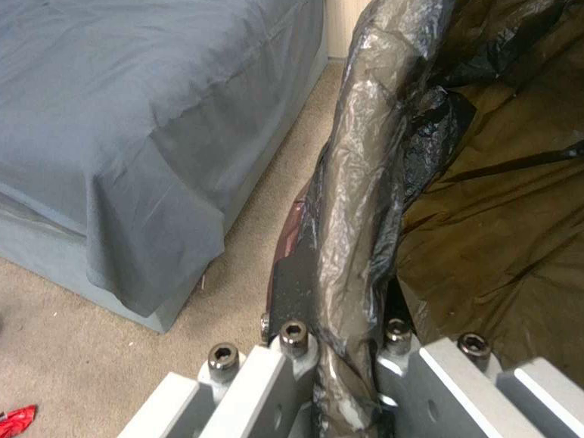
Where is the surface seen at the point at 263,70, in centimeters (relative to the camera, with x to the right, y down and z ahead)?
(-4.6, -18.0, 59.9)

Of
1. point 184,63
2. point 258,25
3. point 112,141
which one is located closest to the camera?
point 112,141

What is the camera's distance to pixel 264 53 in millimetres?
597

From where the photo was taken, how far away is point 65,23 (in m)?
0.621

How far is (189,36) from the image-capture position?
510mm

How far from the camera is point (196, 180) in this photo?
1.585ft

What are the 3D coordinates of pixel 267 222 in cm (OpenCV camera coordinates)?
(-4.5, 0.5, 68.3)

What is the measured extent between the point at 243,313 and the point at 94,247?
24.1 cm

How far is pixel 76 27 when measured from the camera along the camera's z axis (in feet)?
1.961

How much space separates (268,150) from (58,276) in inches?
15.37

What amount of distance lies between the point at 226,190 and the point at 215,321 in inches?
6.12

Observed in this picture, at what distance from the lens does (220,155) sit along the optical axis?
52.5 centimetres

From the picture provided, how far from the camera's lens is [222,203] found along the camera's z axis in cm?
54.2

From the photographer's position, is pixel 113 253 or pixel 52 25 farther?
pixel 52 25

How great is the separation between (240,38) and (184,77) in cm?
12.0

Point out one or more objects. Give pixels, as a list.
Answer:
- folded black bag liner (359, 193)

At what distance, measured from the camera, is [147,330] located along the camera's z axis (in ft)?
1.924

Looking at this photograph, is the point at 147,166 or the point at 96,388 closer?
the point at 147,166
